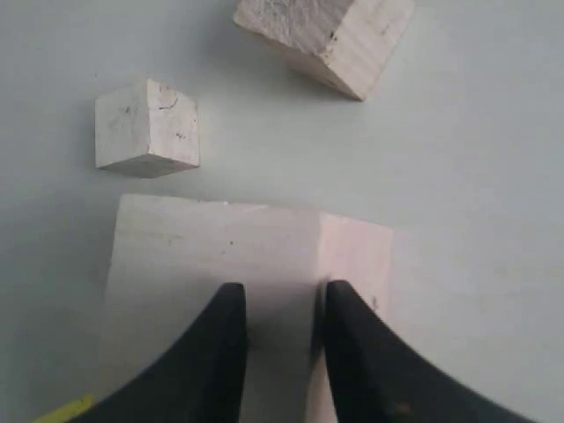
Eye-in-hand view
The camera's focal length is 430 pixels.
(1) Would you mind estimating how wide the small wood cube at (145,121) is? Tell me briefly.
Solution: Probably around 52 millimeters.
